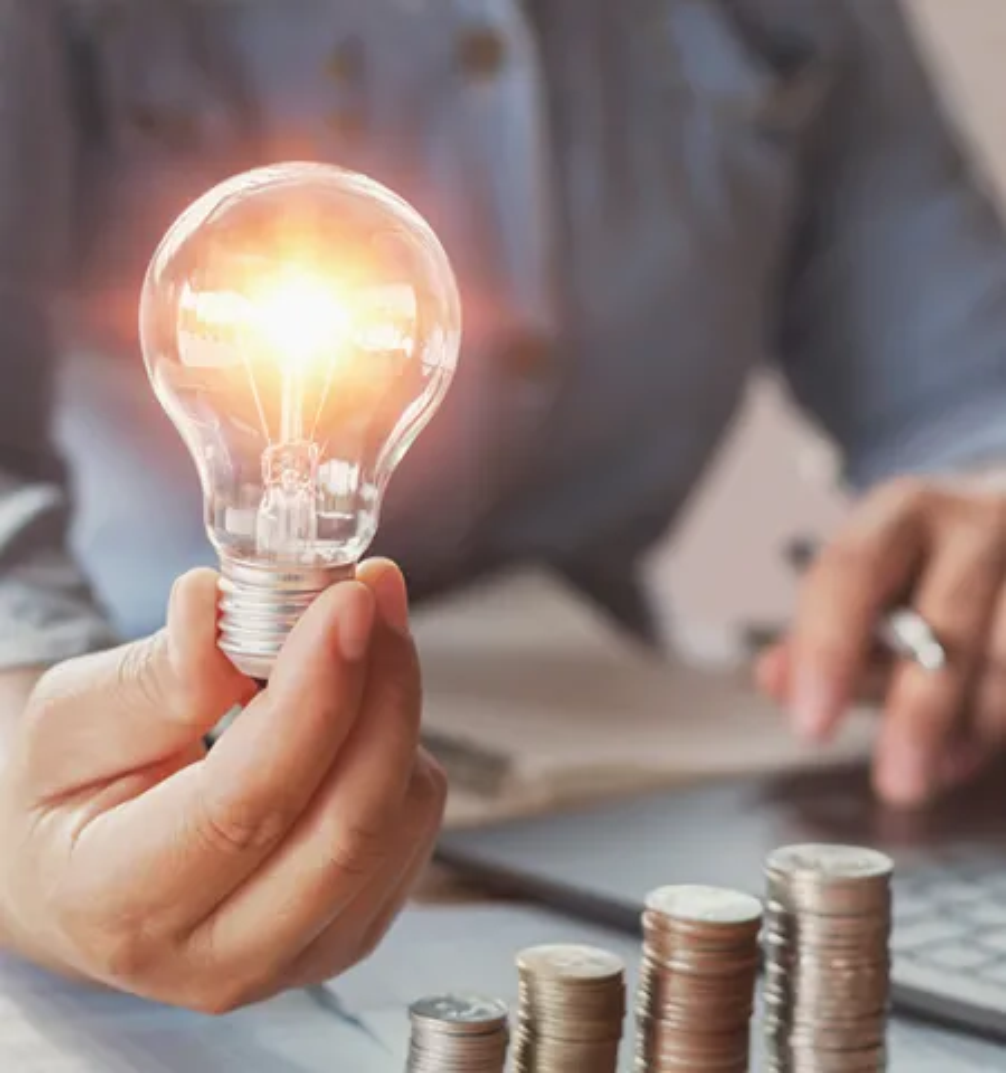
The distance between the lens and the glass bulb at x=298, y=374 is 57 centimetres.
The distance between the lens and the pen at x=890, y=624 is 90 centimetres.
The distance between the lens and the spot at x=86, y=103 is 100 centimetres.
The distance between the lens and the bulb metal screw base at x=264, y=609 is 53 centimetres.
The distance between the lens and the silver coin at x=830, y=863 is 58 centimetres.
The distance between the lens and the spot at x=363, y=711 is 54 centimetres.
